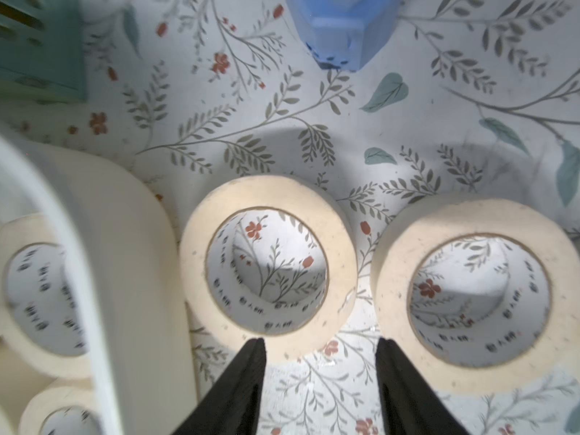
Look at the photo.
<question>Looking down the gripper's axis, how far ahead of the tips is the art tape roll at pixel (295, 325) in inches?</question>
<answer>Approximately 2 in.</answer>
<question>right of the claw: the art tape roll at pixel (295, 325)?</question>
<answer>No.</answer>
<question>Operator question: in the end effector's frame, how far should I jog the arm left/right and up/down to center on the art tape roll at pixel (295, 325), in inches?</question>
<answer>1 in to the left, then 2 in down.</answer>
